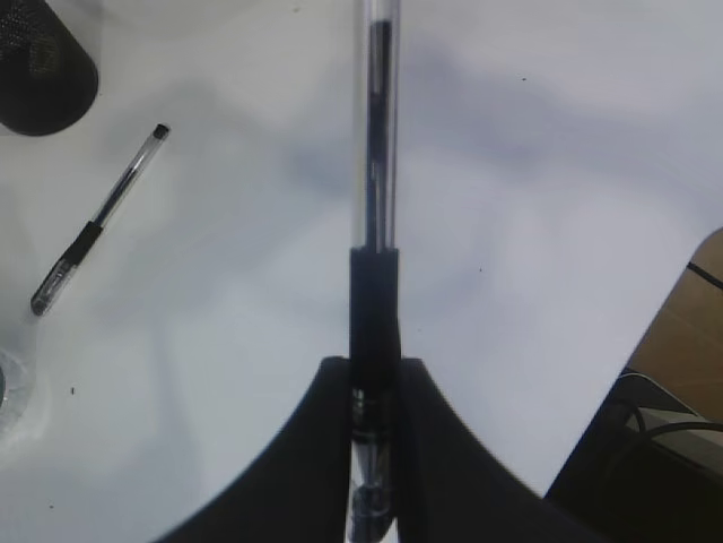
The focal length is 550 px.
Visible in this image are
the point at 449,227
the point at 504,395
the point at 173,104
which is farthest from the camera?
the point at 173,104

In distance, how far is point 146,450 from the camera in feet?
1.108

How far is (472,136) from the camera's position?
0.393 meters

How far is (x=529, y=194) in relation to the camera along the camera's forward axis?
0.378 meters

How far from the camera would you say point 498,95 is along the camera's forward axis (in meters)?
0.402

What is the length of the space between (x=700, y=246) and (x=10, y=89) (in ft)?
1.506

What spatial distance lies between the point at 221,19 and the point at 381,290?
386 millimetres

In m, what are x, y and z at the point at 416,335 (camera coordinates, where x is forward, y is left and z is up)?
(0.351, -0.035, -0.052)

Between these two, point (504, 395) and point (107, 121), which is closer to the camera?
point (504, 395)

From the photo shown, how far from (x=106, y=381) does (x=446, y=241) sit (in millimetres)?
235

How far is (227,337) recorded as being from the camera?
35.6 cm

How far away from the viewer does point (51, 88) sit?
1.215 ft

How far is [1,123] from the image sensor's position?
0.410 m

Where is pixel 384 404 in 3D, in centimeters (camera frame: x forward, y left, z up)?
(11.2, -0.5, -3.0)

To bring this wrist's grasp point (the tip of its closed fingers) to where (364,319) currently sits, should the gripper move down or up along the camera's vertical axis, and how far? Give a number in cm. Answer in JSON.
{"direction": "up", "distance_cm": 1.9}

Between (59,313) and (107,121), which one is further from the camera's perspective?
(107,121)

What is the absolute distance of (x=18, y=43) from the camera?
1.078ft

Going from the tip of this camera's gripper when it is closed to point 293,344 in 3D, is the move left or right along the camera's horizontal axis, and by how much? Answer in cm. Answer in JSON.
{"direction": "left", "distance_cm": 4.6}

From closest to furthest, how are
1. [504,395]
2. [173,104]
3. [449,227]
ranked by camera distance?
[504,395] → [449,227] → [173,104]

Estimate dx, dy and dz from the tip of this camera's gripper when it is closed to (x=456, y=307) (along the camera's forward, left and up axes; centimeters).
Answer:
(23.5, -5.9, -0.3)

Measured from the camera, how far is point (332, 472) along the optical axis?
8.1cm

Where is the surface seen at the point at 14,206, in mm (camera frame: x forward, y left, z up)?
(391, 242, 32)

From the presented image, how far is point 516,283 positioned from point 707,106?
0.189 m

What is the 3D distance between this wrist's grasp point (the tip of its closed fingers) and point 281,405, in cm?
23.5

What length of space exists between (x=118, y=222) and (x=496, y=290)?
0.849 ft

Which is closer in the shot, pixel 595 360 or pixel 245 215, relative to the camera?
pixel 595 360

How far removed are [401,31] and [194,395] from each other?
11.69 inches
